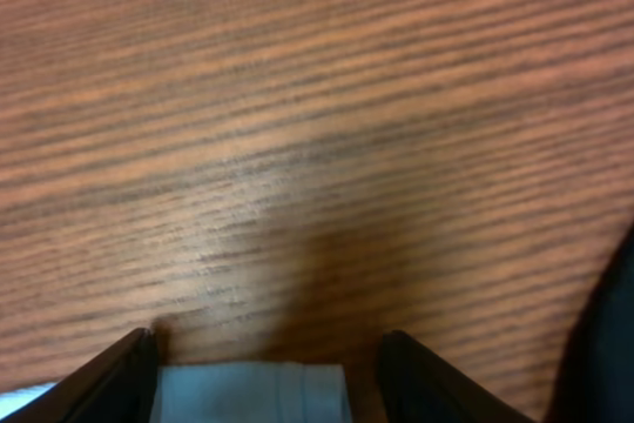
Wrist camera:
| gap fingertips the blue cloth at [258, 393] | 1.2 centimetres |
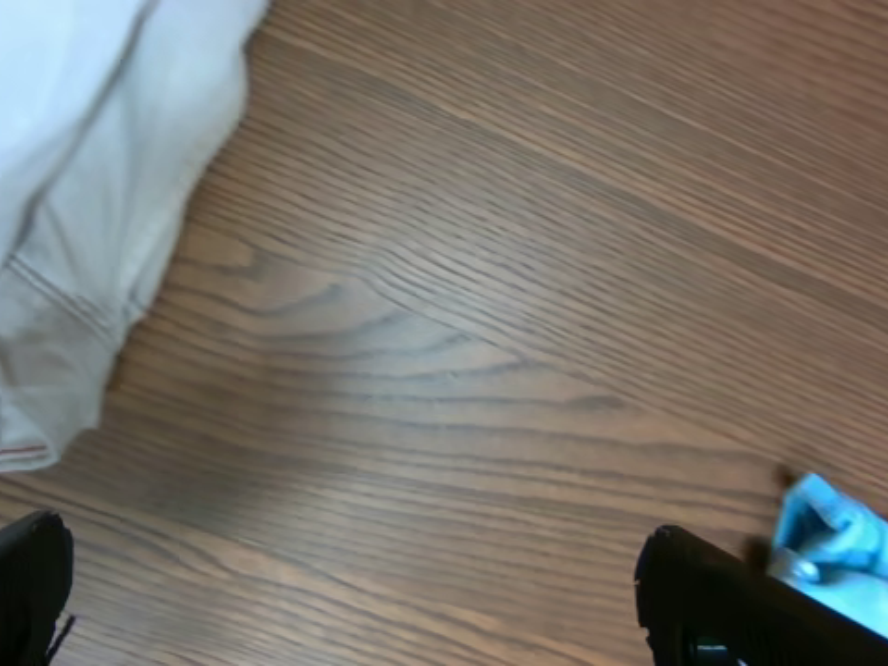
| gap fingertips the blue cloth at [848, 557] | 31.0 centimetres |
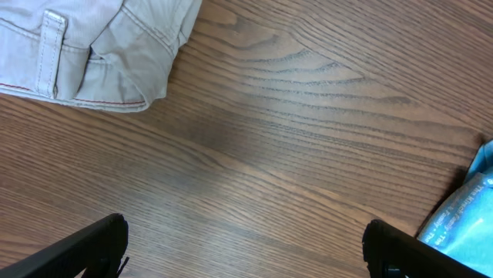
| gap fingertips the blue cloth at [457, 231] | 28.8 centimetres |
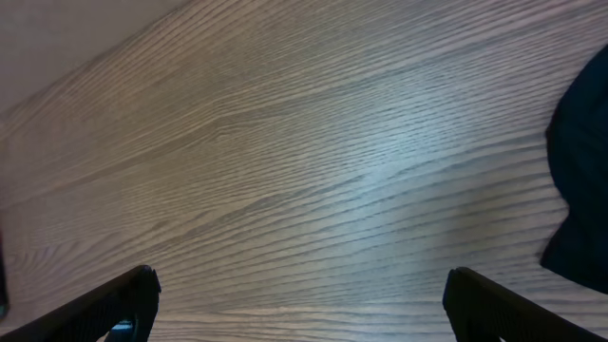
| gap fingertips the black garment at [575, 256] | 24.8 centimetres |
